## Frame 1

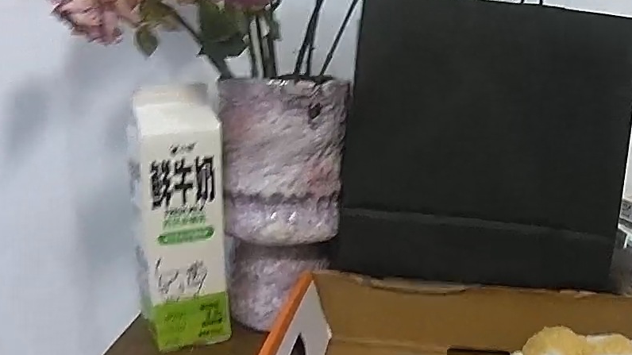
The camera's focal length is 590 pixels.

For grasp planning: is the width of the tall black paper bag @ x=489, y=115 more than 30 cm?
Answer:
no
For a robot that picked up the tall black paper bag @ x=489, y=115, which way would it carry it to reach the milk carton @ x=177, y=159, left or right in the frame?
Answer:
left
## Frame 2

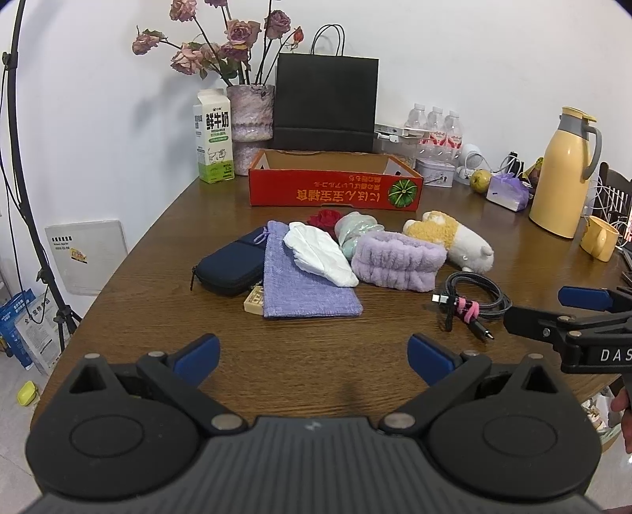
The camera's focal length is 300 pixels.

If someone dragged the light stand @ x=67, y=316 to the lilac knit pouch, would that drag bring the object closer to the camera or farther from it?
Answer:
closer
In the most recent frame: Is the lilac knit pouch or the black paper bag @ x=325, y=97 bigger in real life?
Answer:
the black paper bag
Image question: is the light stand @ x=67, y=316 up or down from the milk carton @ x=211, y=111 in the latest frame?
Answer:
down
